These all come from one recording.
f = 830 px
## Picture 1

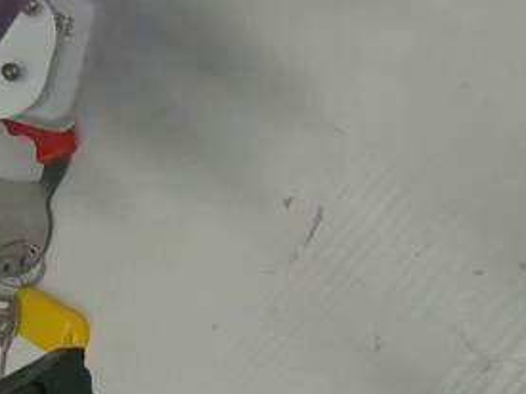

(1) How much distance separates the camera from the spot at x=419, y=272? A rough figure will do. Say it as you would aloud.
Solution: Thirty-one centimetres.
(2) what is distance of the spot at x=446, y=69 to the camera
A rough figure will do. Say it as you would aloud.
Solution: Thirty-three centimetres.
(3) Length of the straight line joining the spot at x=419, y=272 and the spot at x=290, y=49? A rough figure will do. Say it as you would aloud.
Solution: Twelve centimetres.
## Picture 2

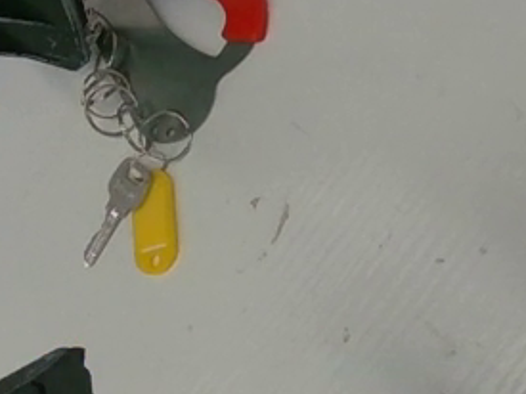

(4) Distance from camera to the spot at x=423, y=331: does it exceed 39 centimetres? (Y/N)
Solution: N.
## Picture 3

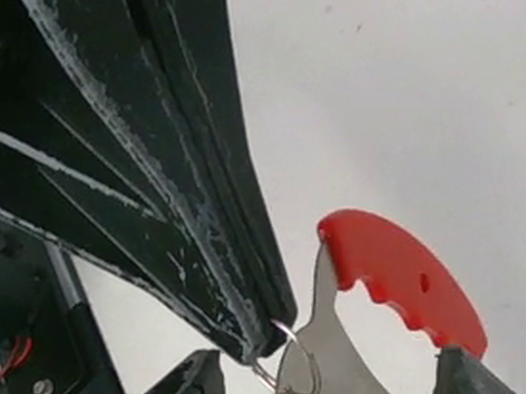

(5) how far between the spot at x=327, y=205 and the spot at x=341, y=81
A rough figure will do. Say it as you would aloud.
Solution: Nine centimetres.
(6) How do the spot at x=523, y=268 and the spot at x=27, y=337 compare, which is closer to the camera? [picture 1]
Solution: The spot at x=523, y=268.
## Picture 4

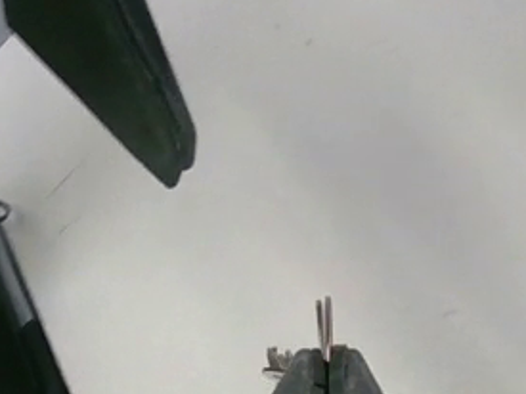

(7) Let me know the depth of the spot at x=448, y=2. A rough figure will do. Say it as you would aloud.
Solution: Fifty-two centimetres.
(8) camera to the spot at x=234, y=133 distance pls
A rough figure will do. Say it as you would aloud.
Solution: Fifty-seven centimetres.
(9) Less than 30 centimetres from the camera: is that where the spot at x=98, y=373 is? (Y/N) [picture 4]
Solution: N.
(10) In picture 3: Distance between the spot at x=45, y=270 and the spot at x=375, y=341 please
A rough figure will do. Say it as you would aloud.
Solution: Thirty centimetres.
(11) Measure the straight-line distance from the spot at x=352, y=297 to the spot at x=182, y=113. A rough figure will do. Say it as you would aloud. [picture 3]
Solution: Thirty-two centimetres.
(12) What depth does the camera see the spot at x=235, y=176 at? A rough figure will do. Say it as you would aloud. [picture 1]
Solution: Thirty-six centimetres.
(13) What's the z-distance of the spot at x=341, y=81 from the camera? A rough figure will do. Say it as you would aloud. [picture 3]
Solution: Fifty-five centimetres.
